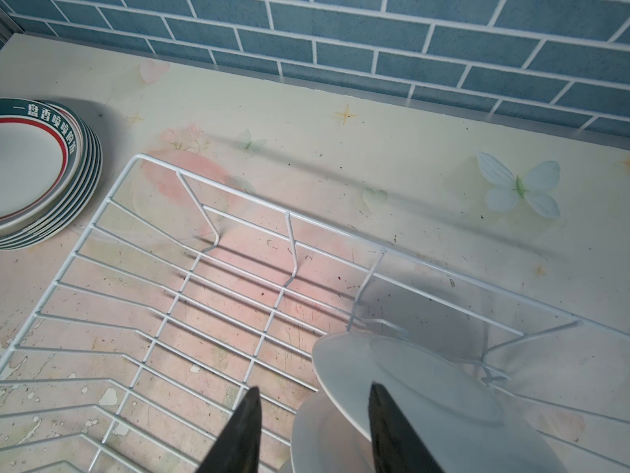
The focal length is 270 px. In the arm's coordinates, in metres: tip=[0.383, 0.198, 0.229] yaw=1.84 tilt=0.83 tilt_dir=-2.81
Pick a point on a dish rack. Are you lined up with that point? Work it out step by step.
Dish rack: at (128, 403)
Spot straight below the gripper: (322, 369)
Error right in the image: about -0.220 m
Error up in the image: about -0.033 m
Image right, in the arm's axes = (cos(yaw), sin(yaw)) = (cos(1.84), sin(1.84)) = (-0.266, 0.964)
Image up, in the arm's axes = (-sin(yaw), cos(yaw)) = (-0.964, -0.266)
Move = error right * image right + error up * image up = -0.220 * (-0.266, 0.964) + (-0.033) * (-0.964, -0.266) = (0.090, -0.203) m
New position = tip + move = (0.383, 0.198) + (0.090, -0.203) = (0.473, -0.005) m
Length of the move = sqrt(0.090^2 + (-0.203)^2) = 0.222 m
Lined up (within 0.02 m)? 0.222 >= 0.02, so no
